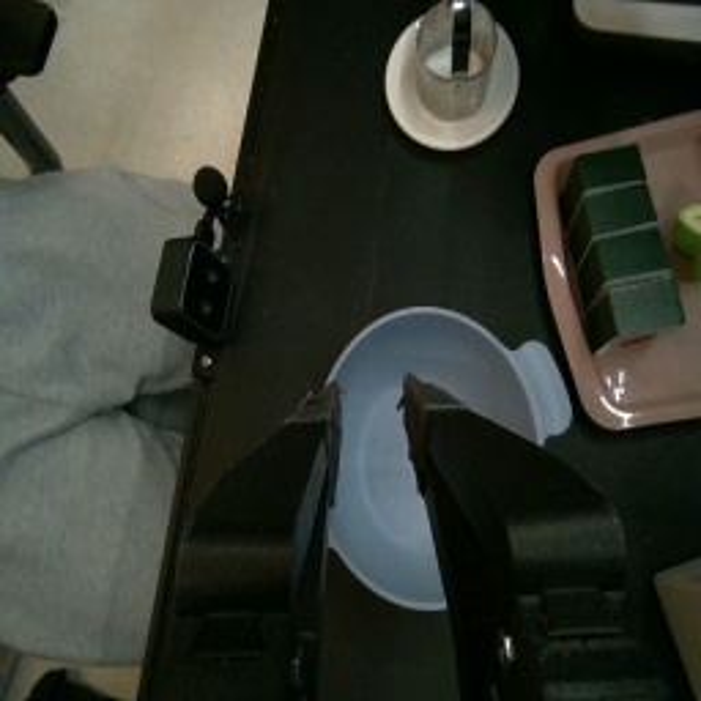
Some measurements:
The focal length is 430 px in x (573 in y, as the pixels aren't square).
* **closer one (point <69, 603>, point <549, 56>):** point <549, 56>
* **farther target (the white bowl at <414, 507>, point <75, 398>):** point <75, 398>
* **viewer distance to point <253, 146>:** 34.4 cm
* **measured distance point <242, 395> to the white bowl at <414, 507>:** 12.9 cm
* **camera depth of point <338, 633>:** 25.8 cm
